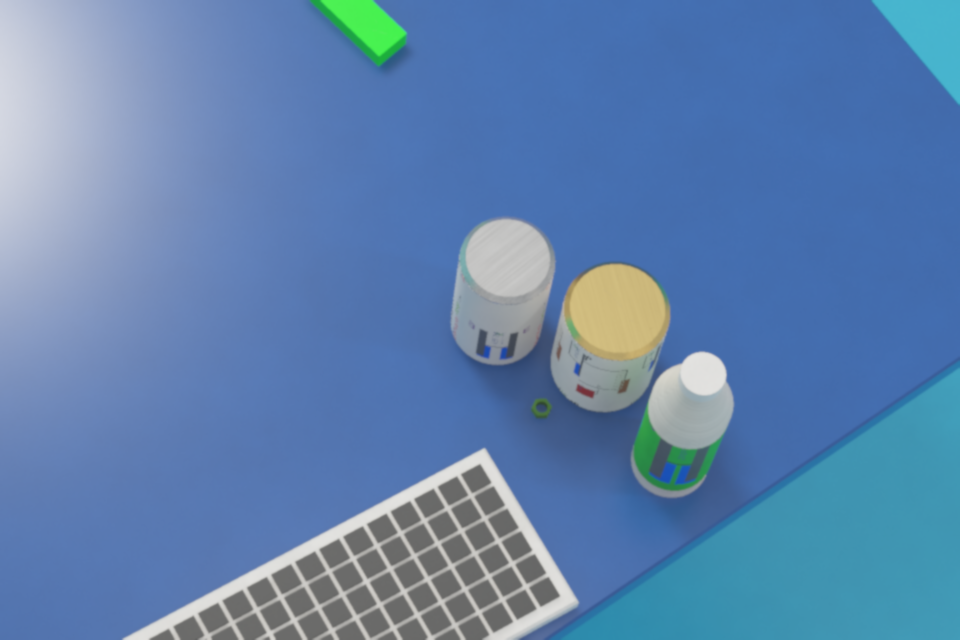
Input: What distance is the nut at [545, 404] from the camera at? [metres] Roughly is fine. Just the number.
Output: 2.0
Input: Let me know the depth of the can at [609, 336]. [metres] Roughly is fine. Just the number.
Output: 1.9
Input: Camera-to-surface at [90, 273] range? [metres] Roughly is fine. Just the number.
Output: 2.0
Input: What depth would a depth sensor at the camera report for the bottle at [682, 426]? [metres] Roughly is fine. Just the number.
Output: 1.8
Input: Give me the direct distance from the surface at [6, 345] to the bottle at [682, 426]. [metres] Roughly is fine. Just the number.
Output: 0.5
